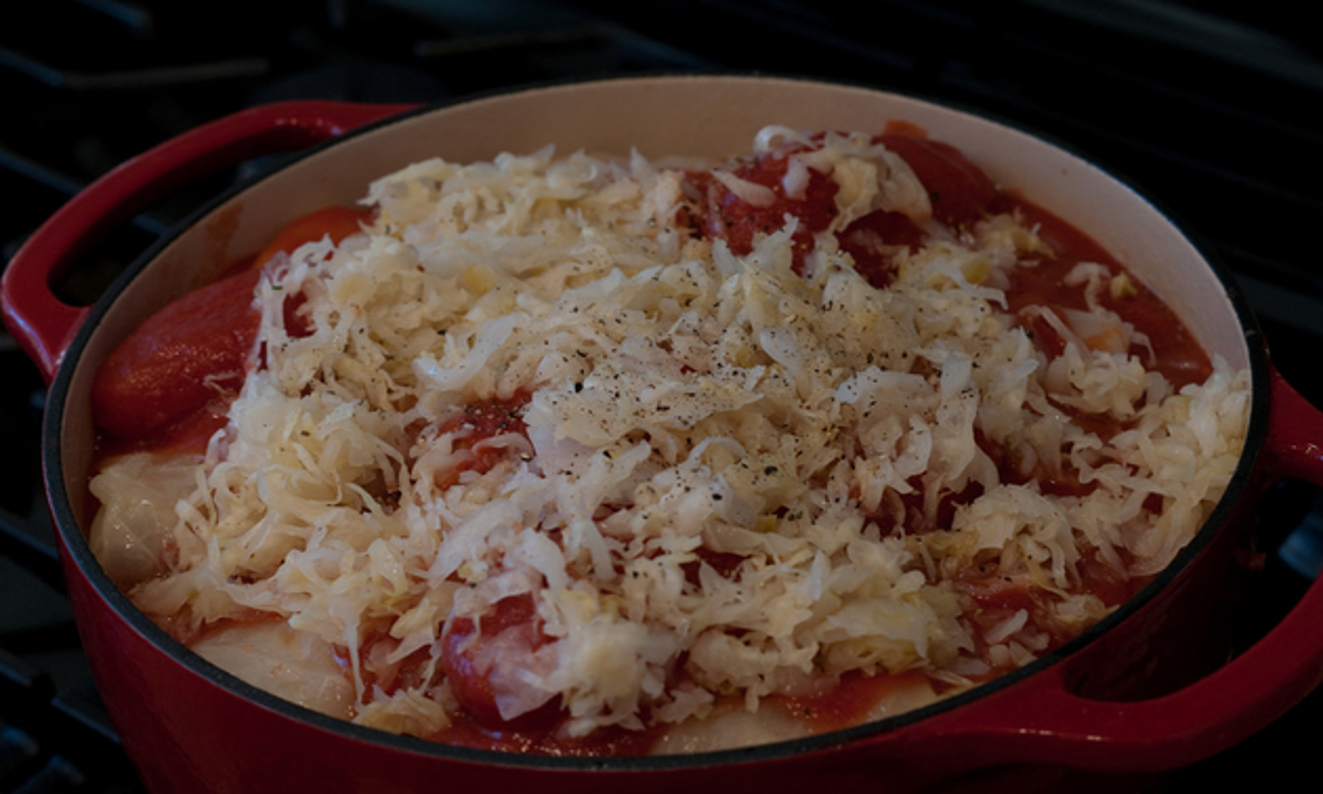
Taking 10 inches as the threshold, is the food in pot beyond it from the camera?
Answer:
Yes.
Taking 30 inches as the threshold, is pixel (311, 293) beyond it from the camera?
Answer:
No.
Taking 10 inches as the threshold, is pixel (5, 454) beyond it from the camera?
Answer:
Yes.
Taking 8 inches as the threshold, is pixel (362, 389) beyond it from the camera?
Answer:
Yes.
Taking 40 inches as the threshold, is pixel (912, 169) beyond it from the camera?
Answer:
No.
Now find how far the food in pot seen at (654, 444) is from pixel (912, 169).
Answer:
5.7 inches.
Judging from the image, how far is pixel (311, 293) from pixel (362, 389)?
Answer:
1.4 inches.
